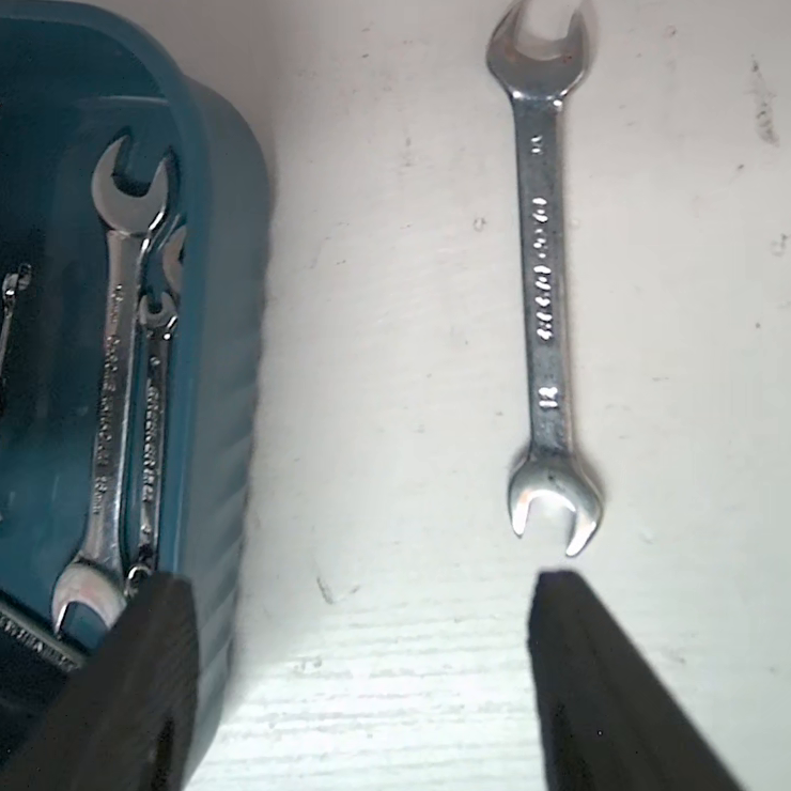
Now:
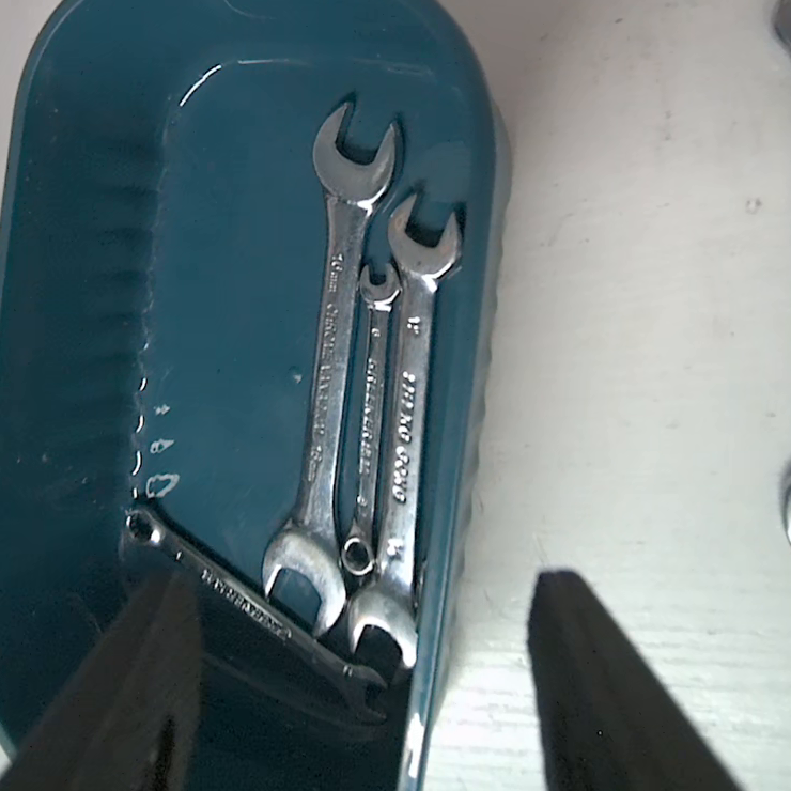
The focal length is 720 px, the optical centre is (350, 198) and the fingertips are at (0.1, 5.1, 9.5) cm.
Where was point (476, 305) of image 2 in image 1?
[200, 325]
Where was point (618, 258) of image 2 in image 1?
[368, 277]
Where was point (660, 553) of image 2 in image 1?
[412, 551]
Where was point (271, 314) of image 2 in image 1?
[57, 349]
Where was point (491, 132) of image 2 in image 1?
[208, 163]
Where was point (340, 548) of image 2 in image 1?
[125, 577]
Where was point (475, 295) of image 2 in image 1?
[199, 316]
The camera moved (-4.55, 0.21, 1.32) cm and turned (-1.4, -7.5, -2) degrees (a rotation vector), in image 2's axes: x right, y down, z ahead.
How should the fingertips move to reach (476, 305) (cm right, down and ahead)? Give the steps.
In image 1: (200, 325)
Lens distortion: small
With the camera's turn undone = (200, 325) rotated by (1.4, 7.5, 2) degrees = (293, 301)
Parallax in x = 293 − 476 = -183 px
Pixels from centre = 293 − 350 = -57 px
Depth = (focal length × move right − pixels from centre × move ahead) ÷ parallax = (720 × (-4.55) − (-57) × 1.32) ÷ (-183) = (-3276 − (-75.24)) ÷ (-183) = -3200.76 ÷ (-183) = 17.5 cm
Right of the camera ≈ 3.1 cm
Down from the camera ≈ 2.4 cm
From the fingertips = (right, down, depth) − fingertips = (3.1, 2.4, 17.5) − (0.1, 5.1, 9.5) = (3.0, -2.7, 8.0) cm
Between the fingers? no
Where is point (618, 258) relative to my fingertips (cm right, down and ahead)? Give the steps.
In image 1: (368, 277)
Lens distortion: small
With the camera's turn undone = (368, 277) rotated by (1.4, 7.5, 2) degrees = (460, 262)
Parallax in x = 460 − 618 = -158 px
Pixels from centre = 460 − 350 = 110 px
Depth = (focal length × move right − pixels from centre × move ahead) ÷ parallax = (720 × (-4.55) − 110 × 1.32) ÷ (-158) = (-3276 − 145.2) ÷ (-158) = -3421.2 ÷ (-158) = 21.7 cm
Right of the camera = (x − centre x) × depth ÷ focal length = (618 − 350) × 21.7 ÷ 720 = 8.1 cm
Down from the camera = (y − centre y) × depth ÷ focal length = (258 − 198) × 21.7 ÷ 720 = 1.8 cm
From the fingertips = (right, down, depth) − fingertips = (8.1, 1.8, 21.7) − (0.1, 5.1, 9.5) = (8.0, -3.3, 12.2) cm
Between the fingers? no
